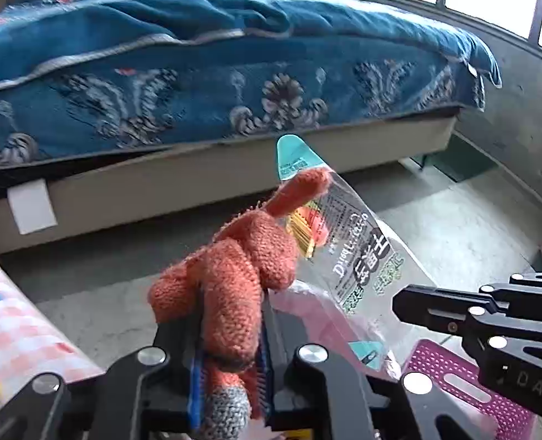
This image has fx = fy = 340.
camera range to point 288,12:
54.3 cm
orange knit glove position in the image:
230,279
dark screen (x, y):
not in this picture
